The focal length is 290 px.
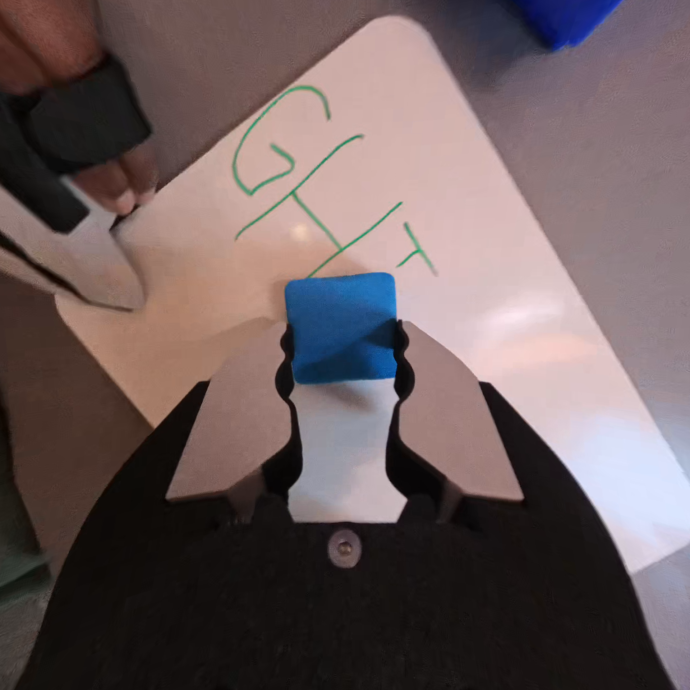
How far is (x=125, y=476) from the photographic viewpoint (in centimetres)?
6.5

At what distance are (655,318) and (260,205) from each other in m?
0.213

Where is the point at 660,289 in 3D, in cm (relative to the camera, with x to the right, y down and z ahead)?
(16.2, -2.9, 14.9)

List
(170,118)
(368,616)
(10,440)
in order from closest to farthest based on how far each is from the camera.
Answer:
(368,616) < (170,118) < (10,440)

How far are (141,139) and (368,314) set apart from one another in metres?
0.106

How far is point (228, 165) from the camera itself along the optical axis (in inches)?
5.68

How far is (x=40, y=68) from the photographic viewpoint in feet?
0.271

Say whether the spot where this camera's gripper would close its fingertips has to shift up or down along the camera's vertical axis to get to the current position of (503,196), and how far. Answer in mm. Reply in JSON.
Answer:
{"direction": "up", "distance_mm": 66}

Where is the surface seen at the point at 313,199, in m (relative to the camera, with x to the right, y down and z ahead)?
(-0.016, -0.073, 0.146)

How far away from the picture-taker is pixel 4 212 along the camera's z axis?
0.092 metres

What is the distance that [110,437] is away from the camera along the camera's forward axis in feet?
0.546

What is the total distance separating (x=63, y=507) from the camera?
17.4 cm

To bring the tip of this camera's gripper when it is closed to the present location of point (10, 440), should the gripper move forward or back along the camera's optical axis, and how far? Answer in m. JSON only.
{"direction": "forward", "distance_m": 0.024}

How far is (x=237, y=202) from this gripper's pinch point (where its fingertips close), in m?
0.084

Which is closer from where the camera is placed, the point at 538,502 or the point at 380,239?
the point at 538,502

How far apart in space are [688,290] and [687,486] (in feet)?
0.361

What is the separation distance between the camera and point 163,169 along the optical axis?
146mm

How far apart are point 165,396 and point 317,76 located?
0.594 feet

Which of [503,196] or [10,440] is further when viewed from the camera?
[10,440]

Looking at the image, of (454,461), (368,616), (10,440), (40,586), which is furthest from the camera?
(40,586)

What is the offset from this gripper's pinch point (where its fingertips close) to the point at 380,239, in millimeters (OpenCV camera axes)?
(19, -46, 4)

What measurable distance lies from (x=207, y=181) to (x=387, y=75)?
0.330 ft

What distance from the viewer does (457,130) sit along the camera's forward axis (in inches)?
5.52

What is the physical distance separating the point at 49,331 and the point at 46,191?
0.106m

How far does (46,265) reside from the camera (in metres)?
0.112

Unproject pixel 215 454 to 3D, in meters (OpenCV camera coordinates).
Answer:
(-0.031, 0.026, 0.070)

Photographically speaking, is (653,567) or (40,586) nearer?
(653,567)
